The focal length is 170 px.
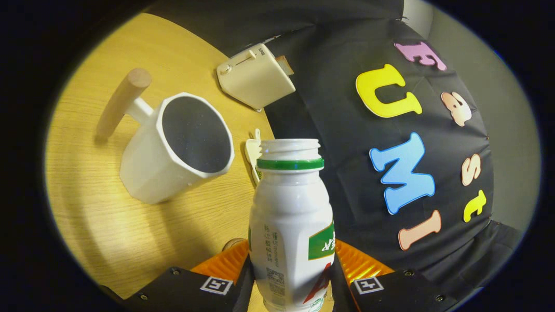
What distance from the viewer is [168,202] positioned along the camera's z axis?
0.15 m

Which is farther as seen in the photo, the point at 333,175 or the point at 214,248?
the point at 333,175

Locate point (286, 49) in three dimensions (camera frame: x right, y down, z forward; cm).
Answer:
(2.8, -61.2, 68.8)

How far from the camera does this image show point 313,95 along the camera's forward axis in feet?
2.16

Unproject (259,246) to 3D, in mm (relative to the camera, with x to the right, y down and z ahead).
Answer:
(-12, 59, 85)

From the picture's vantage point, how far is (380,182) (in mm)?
577

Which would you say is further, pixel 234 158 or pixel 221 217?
pixel 234 158

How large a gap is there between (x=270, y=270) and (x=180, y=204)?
5.45 inches

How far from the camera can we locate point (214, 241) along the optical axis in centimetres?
17.5

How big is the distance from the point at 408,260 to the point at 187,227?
982mm

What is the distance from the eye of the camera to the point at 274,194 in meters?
0.08

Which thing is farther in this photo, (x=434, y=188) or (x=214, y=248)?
(x=434, y=188)

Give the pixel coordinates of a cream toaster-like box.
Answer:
(257,76)

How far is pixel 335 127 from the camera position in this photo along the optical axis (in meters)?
0.64

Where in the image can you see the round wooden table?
(114, 229)

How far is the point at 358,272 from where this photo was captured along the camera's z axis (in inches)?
2.73

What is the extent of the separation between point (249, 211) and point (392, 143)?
60.2cm

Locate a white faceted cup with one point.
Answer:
(176, 151)

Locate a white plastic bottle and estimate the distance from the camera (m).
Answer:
(290, 224), 0.077 m

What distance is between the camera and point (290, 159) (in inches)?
3.29

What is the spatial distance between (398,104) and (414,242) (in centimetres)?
73.2
